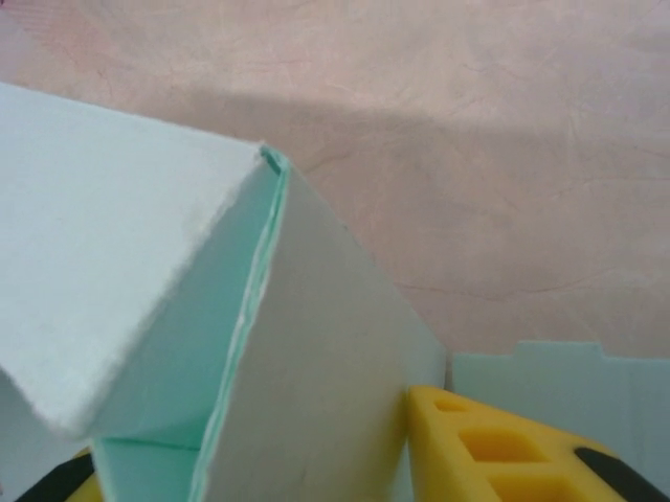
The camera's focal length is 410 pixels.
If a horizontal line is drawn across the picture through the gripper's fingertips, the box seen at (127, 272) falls above it.
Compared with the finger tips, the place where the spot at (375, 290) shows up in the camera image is higher.
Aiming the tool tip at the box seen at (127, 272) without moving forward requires 2.8 cm to the left and 4.6 cm up.
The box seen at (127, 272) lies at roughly 5.3 cm from the camera.
